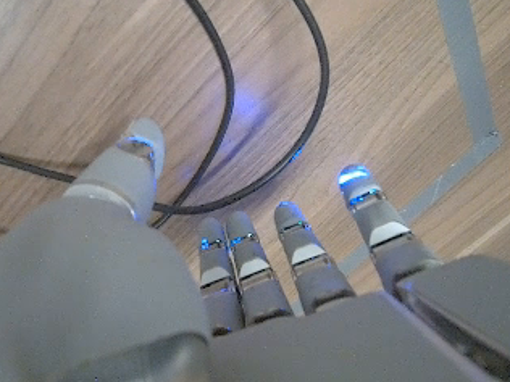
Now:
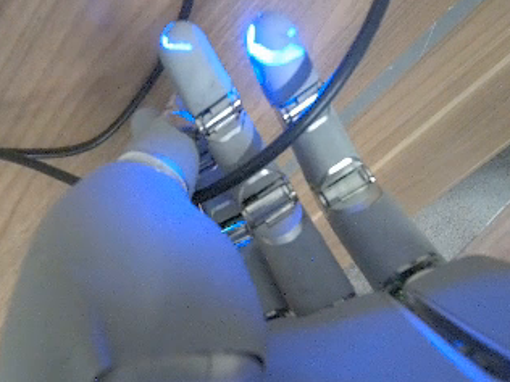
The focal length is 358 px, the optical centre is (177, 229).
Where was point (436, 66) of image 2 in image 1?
[450, 211]
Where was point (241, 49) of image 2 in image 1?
hidden
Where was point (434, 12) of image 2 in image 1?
[439, 167]
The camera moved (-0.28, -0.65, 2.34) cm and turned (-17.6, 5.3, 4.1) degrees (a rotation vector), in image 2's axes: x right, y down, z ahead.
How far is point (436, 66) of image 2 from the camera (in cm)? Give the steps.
Same point in image 1: (450, 211)
Lens distortion: small, but non-square pixels can throw off triangulation
Depth by eye ~ 26.6 cm
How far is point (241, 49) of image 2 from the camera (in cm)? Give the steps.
Same point in image 1: hidden, so can't triangulate
Depth by eye ~ 19.9 cm
